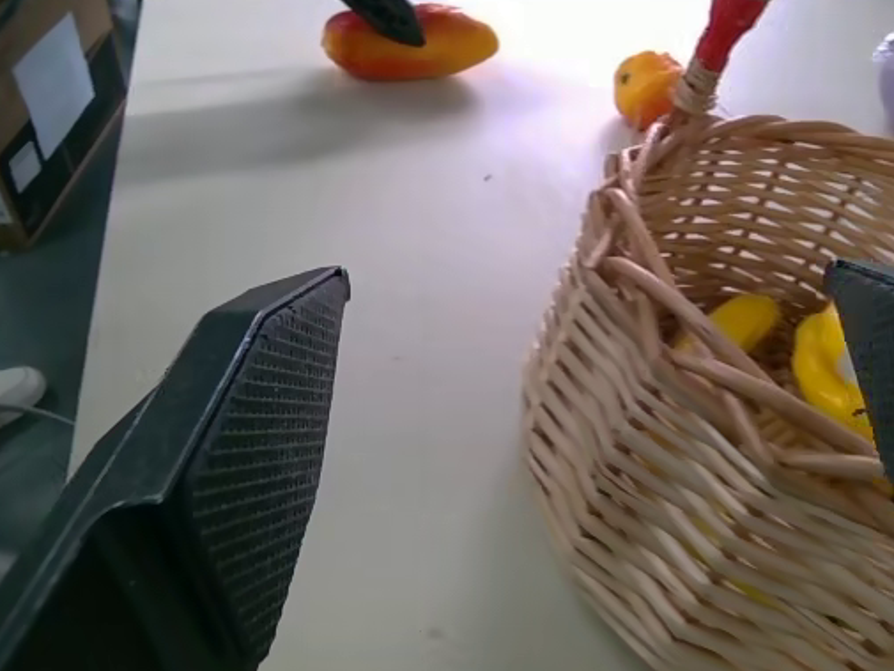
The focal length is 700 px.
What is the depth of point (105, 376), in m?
0.261
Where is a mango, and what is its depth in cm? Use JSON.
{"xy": [459, 43], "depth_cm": 46.4}
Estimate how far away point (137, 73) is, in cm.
44.2
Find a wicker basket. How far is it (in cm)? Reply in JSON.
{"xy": [723, 523], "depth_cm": 15.8}
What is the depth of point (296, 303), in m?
0.081
